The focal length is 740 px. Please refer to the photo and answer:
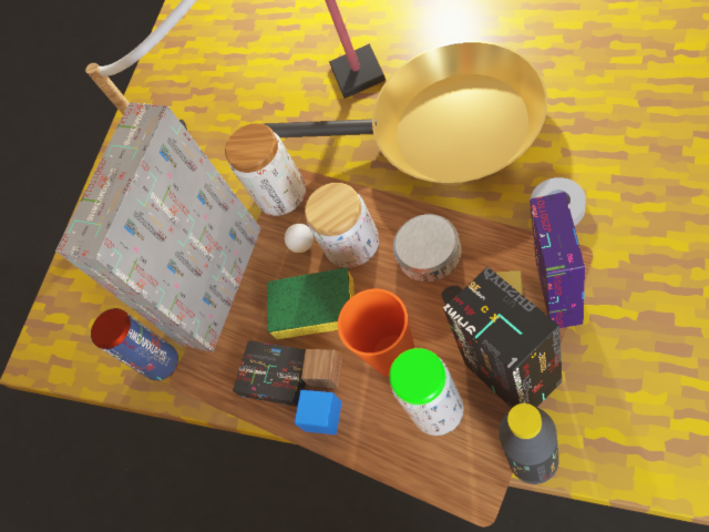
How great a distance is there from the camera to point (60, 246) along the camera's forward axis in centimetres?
77.1

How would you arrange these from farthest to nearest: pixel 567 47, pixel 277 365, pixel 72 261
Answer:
1. pixel 567 47
2. pixel 277 365
3. pixel 72 261

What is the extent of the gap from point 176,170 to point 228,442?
1.117 m

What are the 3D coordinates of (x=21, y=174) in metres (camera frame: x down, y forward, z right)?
(-0.299, 2.429, -1.090)

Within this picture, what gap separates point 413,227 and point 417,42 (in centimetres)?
35.0

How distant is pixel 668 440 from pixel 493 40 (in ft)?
2.045

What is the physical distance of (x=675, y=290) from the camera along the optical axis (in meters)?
0.874

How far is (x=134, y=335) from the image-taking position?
90.1 cm

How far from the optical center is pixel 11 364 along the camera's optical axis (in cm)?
107.6

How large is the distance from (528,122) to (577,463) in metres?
0.464

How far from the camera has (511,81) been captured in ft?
3.463

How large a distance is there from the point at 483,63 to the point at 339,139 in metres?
0.235

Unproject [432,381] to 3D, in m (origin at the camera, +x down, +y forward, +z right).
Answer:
(0.118, 0.756, 0.080)

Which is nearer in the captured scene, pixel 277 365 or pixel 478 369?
pixel 478 369

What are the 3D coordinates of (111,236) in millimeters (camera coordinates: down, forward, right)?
(-30, 769, -252)

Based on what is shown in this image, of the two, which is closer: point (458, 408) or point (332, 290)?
point (458, 408)

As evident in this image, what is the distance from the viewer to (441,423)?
82.5cm

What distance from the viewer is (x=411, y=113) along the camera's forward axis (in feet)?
3.557

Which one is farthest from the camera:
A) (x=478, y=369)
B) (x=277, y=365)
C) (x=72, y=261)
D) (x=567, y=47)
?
(x=567, y=47)

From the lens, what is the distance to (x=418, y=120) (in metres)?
1.076

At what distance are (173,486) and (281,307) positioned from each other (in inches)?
40.88

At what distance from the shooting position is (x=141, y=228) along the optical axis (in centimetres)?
81.2

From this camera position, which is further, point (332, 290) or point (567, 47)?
point (567, 47)
